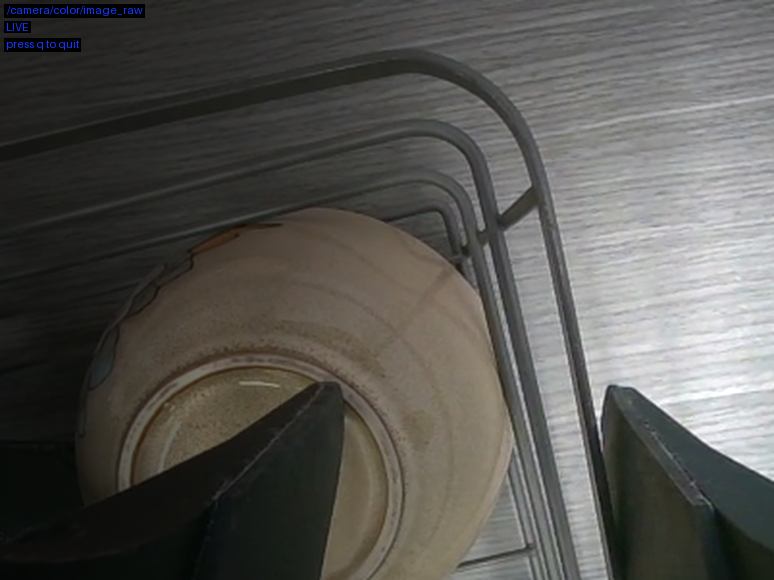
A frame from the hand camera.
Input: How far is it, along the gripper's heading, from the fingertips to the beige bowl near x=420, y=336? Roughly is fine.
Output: 17 millimeters
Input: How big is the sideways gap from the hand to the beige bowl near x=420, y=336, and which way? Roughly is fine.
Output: 10 millimeters to the left
